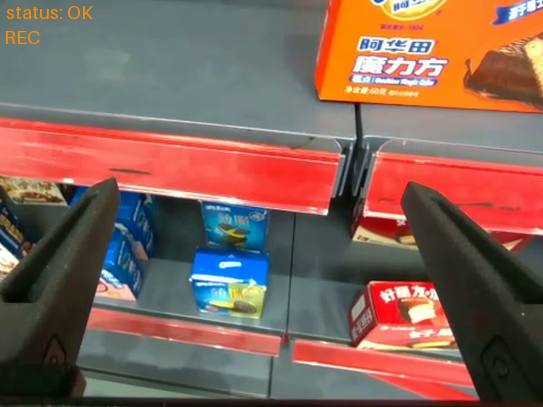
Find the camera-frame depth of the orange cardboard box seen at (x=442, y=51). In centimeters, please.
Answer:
21.3
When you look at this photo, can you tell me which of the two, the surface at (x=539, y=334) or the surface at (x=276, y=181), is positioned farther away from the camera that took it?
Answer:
surface at (x=276, y=181)
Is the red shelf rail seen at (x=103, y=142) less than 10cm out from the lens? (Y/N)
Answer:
N
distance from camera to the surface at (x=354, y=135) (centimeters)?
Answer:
22.7
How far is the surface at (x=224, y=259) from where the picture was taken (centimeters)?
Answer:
49.5
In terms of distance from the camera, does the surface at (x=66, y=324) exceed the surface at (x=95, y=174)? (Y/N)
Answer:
N
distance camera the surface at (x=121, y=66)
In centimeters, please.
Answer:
25.0
